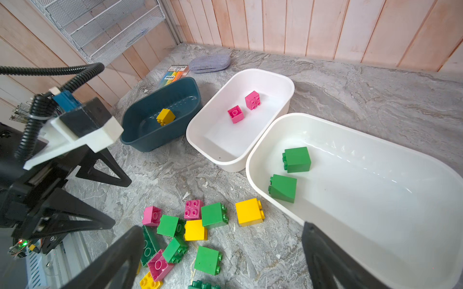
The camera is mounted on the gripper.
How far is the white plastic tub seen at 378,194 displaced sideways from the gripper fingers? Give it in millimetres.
251 millimetres to the right
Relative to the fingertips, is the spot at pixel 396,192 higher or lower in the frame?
higher
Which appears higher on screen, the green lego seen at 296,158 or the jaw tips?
the green lego seen at 296,158
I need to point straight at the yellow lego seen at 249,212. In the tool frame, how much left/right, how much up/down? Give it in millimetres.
52 millimetres to the right; 134 millimetres down
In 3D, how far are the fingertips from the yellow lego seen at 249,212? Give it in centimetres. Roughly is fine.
about 19 centimetres
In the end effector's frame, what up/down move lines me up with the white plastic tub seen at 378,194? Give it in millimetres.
95 millimetres down
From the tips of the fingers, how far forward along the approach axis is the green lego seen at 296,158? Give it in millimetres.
about 183 millimetres
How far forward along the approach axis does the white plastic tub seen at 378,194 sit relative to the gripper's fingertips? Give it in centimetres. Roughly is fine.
about 13 centimetres
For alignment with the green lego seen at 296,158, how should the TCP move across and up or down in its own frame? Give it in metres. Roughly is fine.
0.14 metres to the right; 0.07 metres down
